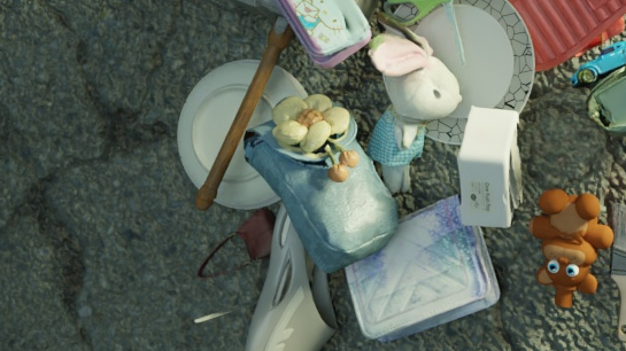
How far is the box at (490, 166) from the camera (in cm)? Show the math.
Edges: (486, 107), (492, 227)
Actual size ≈ 13.1 cm
Size in pixels = √((492 − 486)² + (227 − 107)²) = 120 px
Focal length ≈ 1050 px
Depth = focal length × actual size / size in pixels = 1050 × 13.1 / 120 = 114.6 cm
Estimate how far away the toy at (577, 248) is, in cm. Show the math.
Edges: (561, 189), (561, 307)
Actual size ≈ 12.9 cm
Size in pixels = 307 − 189 = 118 px
Depth = focal length × actual size / size in pixels = 1050 × 12.9 / 118 = 114.8 cm
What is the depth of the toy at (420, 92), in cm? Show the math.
Edges: (399, 23), (399, 193)
Actual size ≈ 19.0 cm
Size in pixels = 193 − 23 = 170 px
Depth = focal length × actual size / size in pixels = 1050 × 19.0 / 170 = 117.4 cm
